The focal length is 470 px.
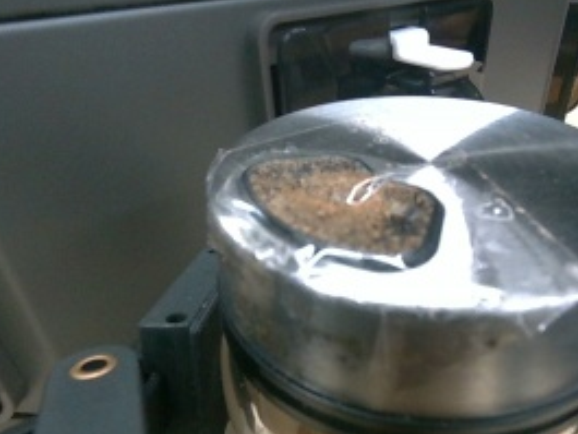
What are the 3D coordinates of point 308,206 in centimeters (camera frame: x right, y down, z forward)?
(0.3, -0.2, 6.7)

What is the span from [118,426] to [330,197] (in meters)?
0.039

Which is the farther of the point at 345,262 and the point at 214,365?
the point at 214,365

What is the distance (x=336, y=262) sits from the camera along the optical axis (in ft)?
0.185

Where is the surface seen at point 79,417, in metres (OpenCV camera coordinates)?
(-0.025, 0.024, 0.060)

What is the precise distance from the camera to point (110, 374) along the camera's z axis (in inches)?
2.66

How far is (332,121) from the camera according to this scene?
90 mm

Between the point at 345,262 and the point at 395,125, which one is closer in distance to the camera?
the point at 345,262

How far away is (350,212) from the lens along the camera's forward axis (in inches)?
2.57

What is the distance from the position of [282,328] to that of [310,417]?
13mm

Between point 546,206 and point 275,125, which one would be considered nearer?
point 546,206

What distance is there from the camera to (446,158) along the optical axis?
7.6cm

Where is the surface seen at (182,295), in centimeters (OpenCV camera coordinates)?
(-1.7, 1.3, 8.1)

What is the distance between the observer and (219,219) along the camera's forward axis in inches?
2.62

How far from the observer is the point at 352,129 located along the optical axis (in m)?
0.087

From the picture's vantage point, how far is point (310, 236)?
2.41 inches

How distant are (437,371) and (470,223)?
0.068 ft

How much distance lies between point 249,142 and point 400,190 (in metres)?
0.030

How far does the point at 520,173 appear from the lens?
0.233 feet

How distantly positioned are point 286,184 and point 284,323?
2.3 centimetres

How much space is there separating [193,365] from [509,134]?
2.62 inches
